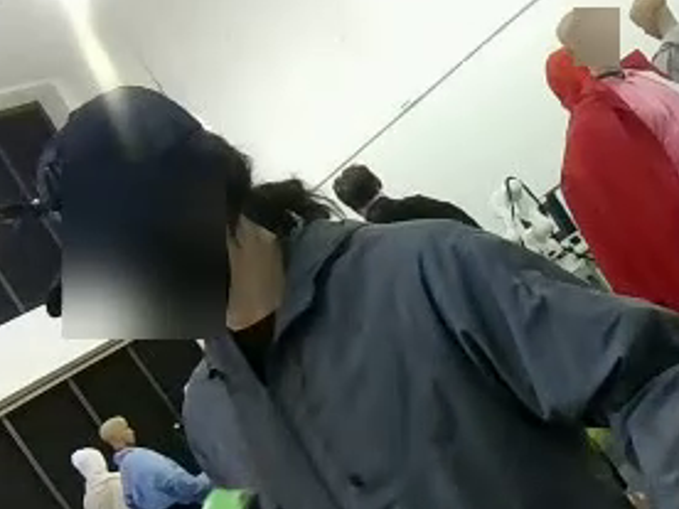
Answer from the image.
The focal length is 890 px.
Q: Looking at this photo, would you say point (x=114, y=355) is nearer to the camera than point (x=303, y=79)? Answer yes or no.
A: no
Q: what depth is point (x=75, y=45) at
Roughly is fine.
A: approximately 7.1 m
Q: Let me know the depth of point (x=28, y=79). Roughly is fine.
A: approximately 7.2 m
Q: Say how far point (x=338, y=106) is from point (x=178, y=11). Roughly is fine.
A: approximately 1.4 m
